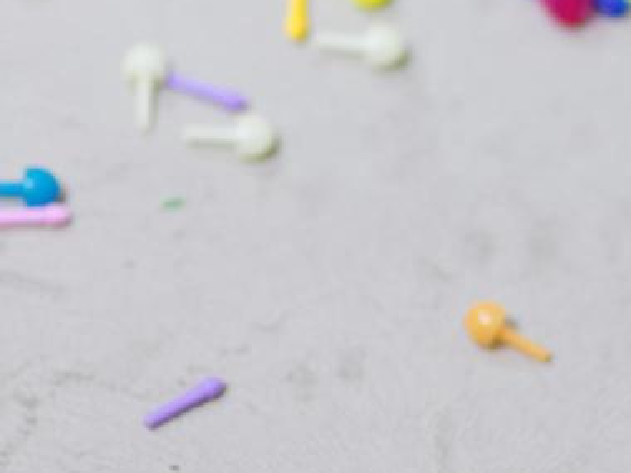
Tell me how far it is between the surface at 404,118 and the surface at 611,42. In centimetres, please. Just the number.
6.4
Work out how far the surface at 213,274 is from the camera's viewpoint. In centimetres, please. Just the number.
76.8
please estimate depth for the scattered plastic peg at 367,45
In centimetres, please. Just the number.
80.8
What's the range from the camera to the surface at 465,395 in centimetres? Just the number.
75.6
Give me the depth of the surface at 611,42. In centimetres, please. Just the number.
82.2
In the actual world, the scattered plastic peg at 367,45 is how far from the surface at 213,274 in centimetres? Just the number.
8.3
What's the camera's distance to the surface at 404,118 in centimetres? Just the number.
80.2
